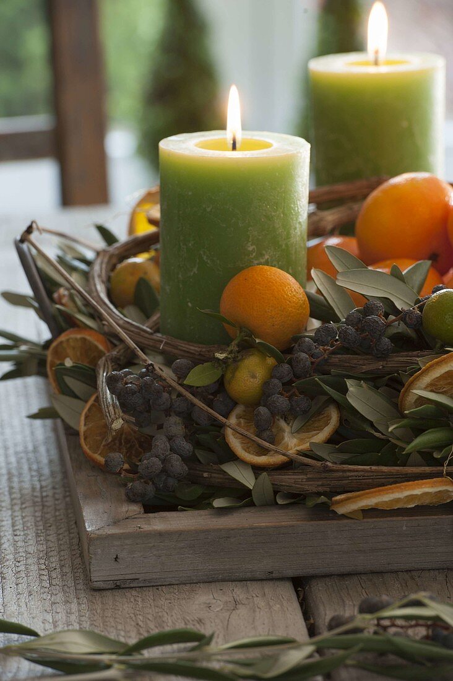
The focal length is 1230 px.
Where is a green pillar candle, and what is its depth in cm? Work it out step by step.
Position in the image: (227, 220)
Opposite edges: (176, 337), (265, 133)
Span in pixels = √((265 - 176)² + (337 - 133)²) = 223 px
Actual span ≈ 10.7 cm
Depth = focal length · actual span / span in pixels = 1230 · 10.7 / 223 = 59.0 cm
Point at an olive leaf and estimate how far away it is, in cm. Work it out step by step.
Position in the image: (378, 286)
Opposite edges: (338, 273), (416, 298)
Span in pixels = √((416 - 338)² + (298 - 273)²) = 82 px
Actual span ≈ 3.8 cm
Depth = focal length · actual span / span in pixels = 1230 · 3.8 / 82 = 57.0 cm
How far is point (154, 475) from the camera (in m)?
0.54
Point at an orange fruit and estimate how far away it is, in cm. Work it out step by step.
Position in the image: (282, 434)
Opposite edges: (228, 442), (339, 423)
Span in pixels = √((339 - 228)² + (442 - 423)²) = 113 px
Actual span ≈ 5.1 cm
Depth = focal length · actual span / span in pixels = 1230 · 5.1 / 113 = 55.5 cm
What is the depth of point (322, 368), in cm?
55.7
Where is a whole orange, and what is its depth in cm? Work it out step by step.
Position in the image: (265, 304)
Opposite edges: (225, 286), (306, 324)
Span in pixels = √((306 - 225)² + (324 - 286)²) = 89 px
Actual span ≈ 4.1 cm
Depth = focal length · actual span / span in pixels = 1230 · 4.1 / 89 = 56.7 cm
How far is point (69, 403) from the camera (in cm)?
61.0
